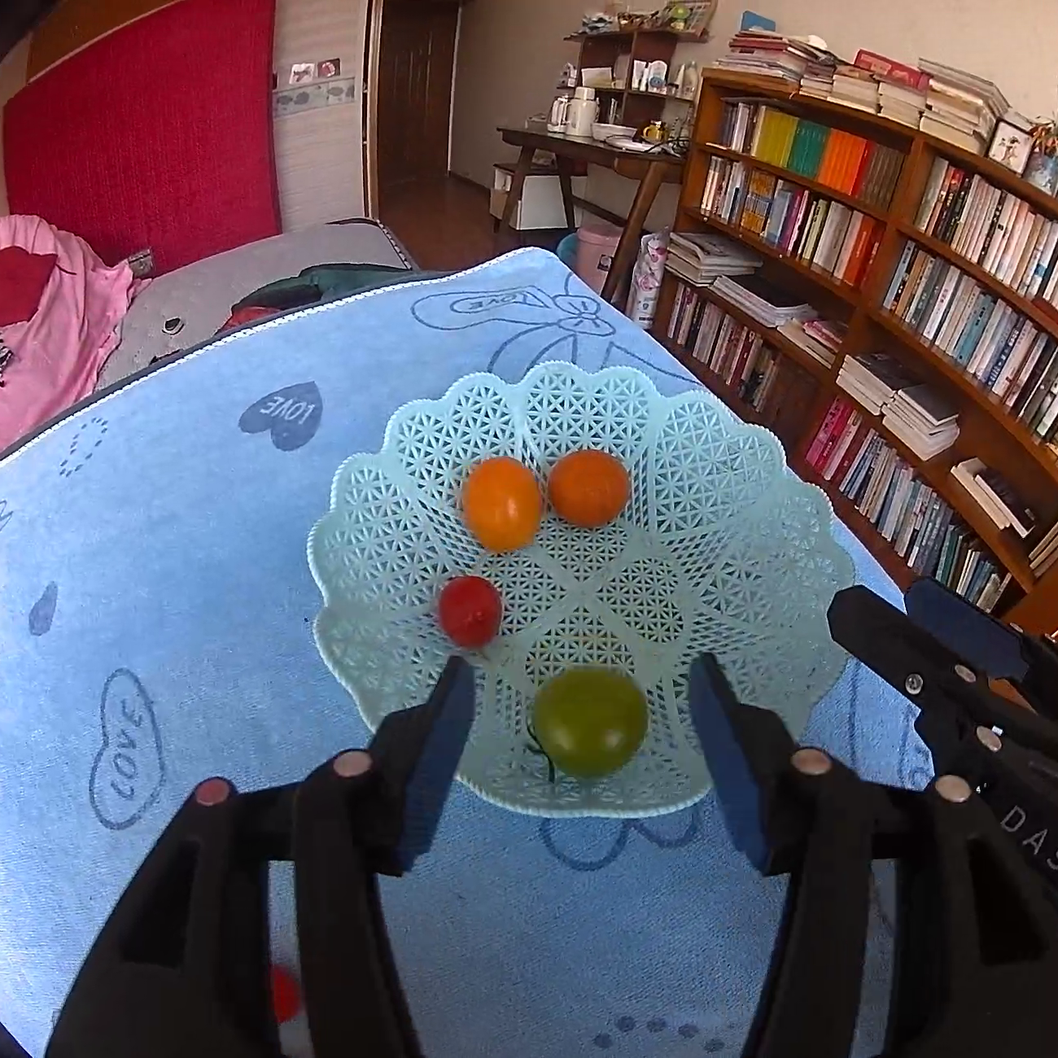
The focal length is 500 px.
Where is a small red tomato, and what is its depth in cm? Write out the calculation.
Pixel: (469, 611)
Edge pixels: (469, 576), (469, 649)
Apparent span = 649 - 576 = 73 px
Actual span ≈ 3.0 cm
Depth = focal length × actual span / apparent span = 500 × 3.0 / 73 = 20.5 cm
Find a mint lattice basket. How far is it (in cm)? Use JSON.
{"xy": [750, 505], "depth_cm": 23.7}
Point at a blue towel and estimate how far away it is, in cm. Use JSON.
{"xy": [181, 570], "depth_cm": 20.8}
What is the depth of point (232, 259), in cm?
135.3
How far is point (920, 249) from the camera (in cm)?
88.5
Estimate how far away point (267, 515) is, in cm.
23.7
